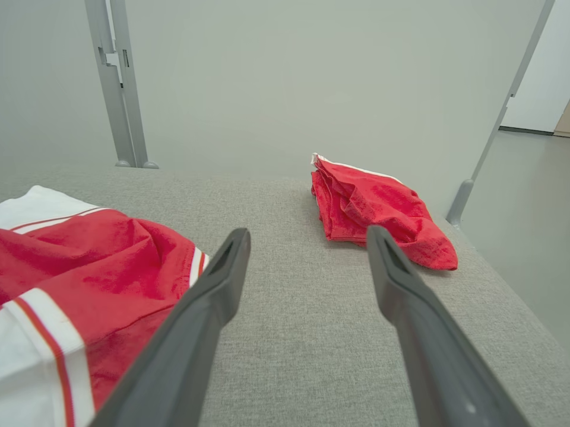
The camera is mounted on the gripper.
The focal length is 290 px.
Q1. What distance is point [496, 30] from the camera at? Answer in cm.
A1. 68.3

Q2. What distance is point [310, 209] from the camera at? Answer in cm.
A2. 38.5

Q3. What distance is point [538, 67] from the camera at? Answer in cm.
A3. 291.2

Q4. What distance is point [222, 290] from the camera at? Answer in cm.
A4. 8.3

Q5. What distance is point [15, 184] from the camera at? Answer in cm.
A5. 36.7

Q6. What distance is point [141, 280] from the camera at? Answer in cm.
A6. 21.9

